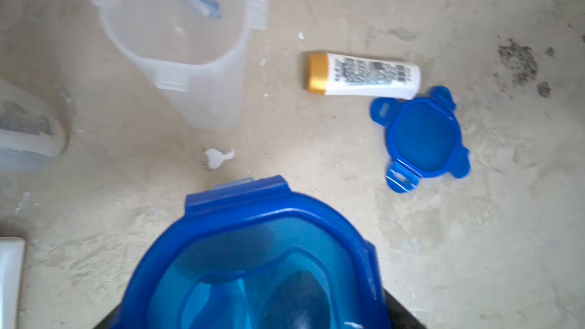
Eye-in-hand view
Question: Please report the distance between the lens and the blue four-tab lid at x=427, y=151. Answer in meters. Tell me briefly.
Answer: The camera sees the blue four-tab lid at x=427, y=151 at a depth of 0.264 m.

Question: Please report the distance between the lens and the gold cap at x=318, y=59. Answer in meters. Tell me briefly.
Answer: The camera sees the gold cap at x=318, y=59 at a depth of 0.249 m.

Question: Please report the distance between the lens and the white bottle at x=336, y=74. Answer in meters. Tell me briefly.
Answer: The camera sees the white bottle at x=336, y=74 at a depth of 0.246 m.

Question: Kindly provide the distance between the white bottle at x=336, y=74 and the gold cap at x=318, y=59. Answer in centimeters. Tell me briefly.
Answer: The white bottle at x=336, y=74 and the gold cap at x=318, y=59 are 2.5 cm apart.

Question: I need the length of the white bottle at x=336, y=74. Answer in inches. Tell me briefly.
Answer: From one end to the other, the white bottle at x=336, y=74 is roughly 4.8 in.

